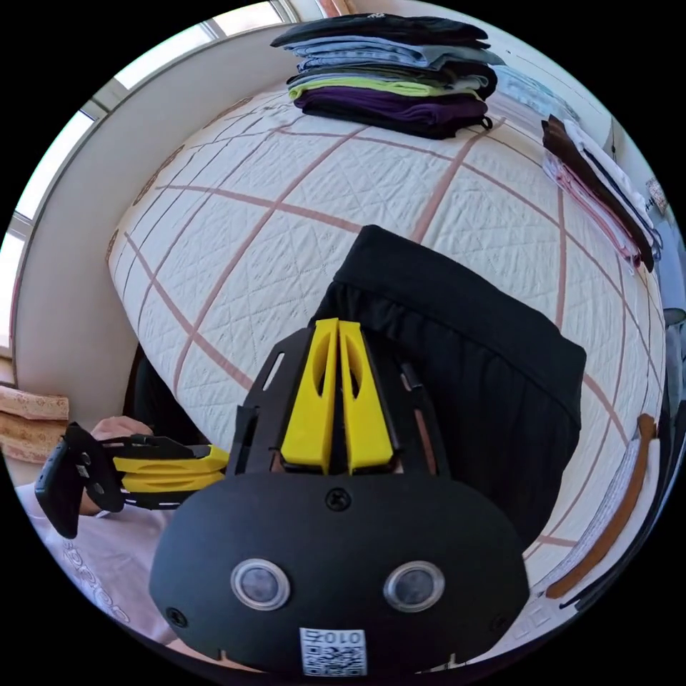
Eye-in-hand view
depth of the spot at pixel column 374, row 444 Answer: 6.3 centimeters
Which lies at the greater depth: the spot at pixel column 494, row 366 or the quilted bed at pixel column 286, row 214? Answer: the quilted bed at pixel column 286, row 214
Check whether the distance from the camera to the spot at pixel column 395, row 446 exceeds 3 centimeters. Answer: yes
